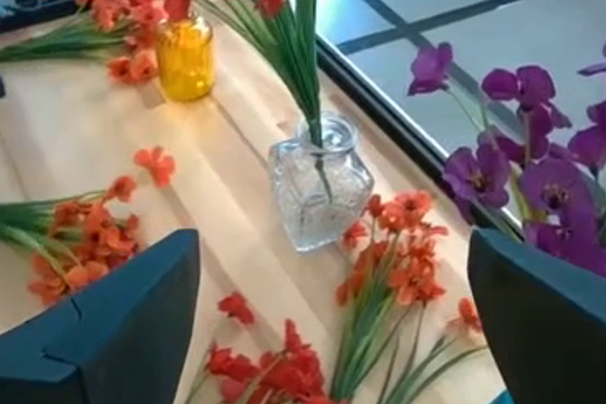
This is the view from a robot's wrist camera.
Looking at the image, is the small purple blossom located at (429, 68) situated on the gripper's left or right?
Right
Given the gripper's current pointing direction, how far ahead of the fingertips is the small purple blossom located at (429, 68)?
0.168 m
